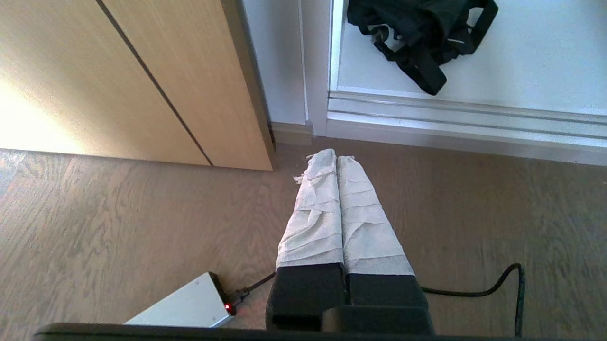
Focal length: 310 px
Prompt: What depth does the camera see the spot at 279,85 at?
Response: The camera is 62.4 centimeters from the spot at 279,85.

Prompt: How far does the camera sit from the spot at 48,228?
Response: Close to 69.5 centimeters.

Prompt: Find the depth of the spot at 447,48.
Response: Approximately 77.7 centimeters.

